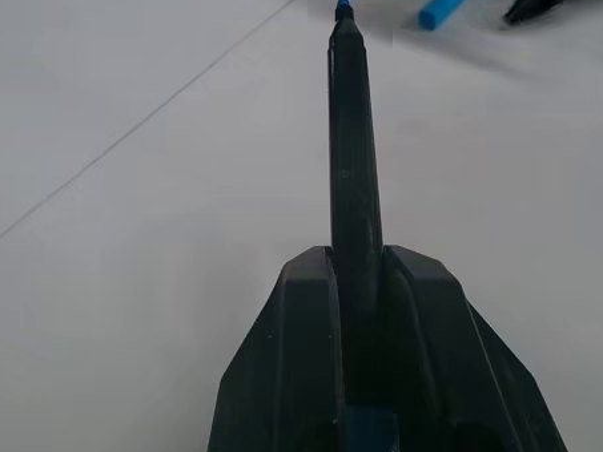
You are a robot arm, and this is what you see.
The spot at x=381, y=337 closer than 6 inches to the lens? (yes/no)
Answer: yes
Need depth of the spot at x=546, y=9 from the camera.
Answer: about 9.8 inches
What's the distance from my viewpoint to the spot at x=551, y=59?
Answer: about 9.1 inches
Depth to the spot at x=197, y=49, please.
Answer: about 11.5 inches
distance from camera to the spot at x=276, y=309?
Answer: about 2.8 inches
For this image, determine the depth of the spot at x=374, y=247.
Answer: about 3.5 inches
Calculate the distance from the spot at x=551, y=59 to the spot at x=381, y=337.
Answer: about 7.9 inches
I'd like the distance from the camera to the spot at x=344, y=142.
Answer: about 4.0 inches
